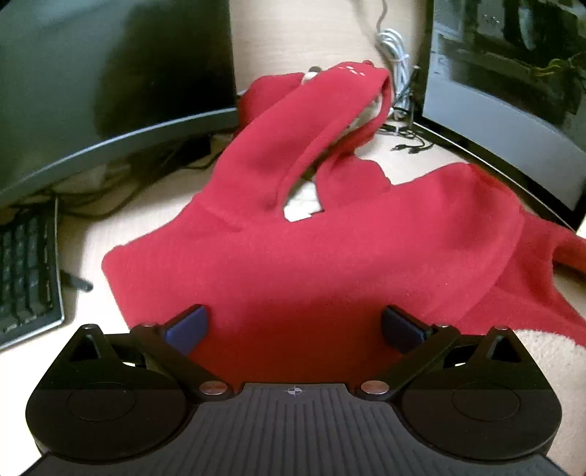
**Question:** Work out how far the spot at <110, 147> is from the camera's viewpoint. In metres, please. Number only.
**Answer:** 0.17

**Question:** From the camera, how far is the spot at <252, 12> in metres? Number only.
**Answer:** 0.30

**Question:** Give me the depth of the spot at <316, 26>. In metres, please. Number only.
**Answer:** 0.35

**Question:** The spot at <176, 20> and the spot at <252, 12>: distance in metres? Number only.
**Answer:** 0.24

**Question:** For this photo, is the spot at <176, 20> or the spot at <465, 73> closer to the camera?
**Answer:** spot at <176, 20>

